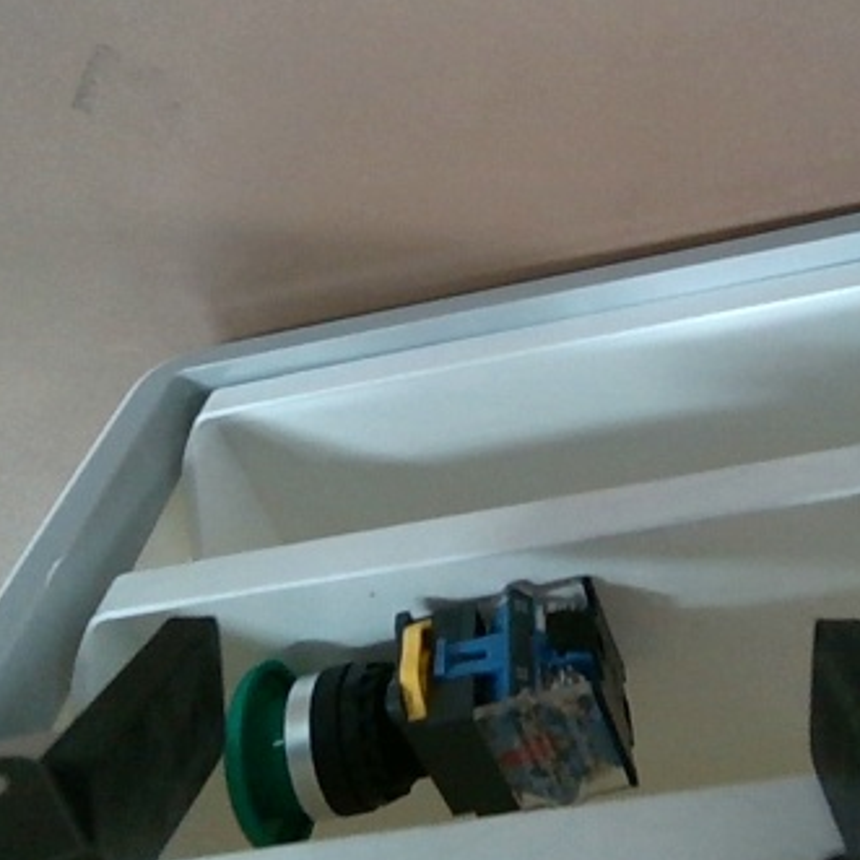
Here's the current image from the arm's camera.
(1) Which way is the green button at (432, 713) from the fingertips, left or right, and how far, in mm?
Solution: left 18
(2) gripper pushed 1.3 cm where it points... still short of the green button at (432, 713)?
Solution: yes
